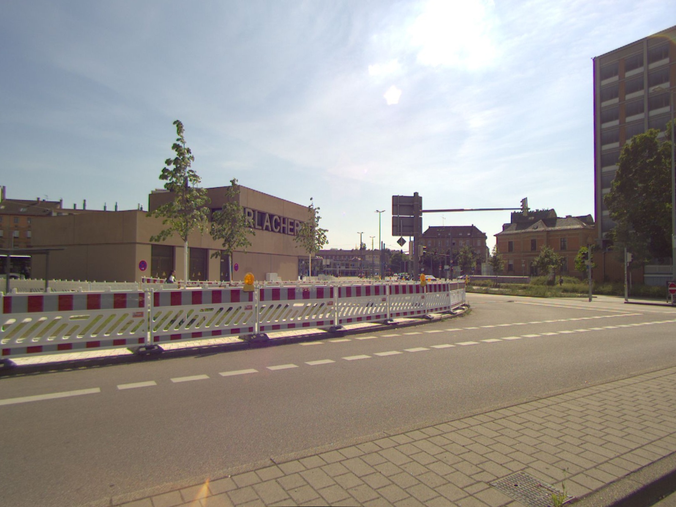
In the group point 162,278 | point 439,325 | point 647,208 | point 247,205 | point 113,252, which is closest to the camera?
point 439,325

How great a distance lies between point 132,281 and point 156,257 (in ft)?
13.8

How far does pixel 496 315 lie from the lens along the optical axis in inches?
547

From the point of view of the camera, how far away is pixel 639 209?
43.2m

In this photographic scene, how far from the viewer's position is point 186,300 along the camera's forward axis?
305 inches

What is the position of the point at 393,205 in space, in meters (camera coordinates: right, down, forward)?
(3.31, -2.79, 25.40)

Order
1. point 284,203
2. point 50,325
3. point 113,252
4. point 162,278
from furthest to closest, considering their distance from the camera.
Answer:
point 284,203
point 113,252
point 162,278
point 50,325

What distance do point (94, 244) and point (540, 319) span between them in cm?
2229

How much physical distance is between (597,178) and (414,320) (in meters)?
76.0

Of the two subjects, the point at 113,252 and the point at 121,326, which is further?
the point at 113,252

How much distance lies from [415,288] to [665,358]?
6886 millimetres

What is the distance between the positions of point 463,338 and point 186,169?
30.2 feet

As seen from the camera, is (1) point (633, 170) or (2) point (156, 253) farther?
(1) point (633, 170)

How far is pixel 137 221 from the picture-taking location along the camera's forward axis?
21.7 meters

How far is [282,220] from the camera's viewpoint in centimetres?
3646

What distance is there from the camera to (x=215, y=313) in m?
15.6

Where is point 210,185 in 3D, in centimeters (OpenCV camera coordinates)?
(-972, -497, 3108)

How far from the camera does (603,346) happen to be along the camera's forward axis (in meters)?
7.99

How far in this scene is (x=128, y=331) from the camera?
9486 mm

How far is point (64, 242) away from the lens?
23683 mm

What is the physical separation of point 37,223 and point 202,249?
9.82 metres

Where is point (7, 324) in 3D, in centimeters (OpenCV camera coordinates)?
(-1039, 214, 1260)

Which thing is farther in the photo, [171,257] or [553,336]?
[171,257]
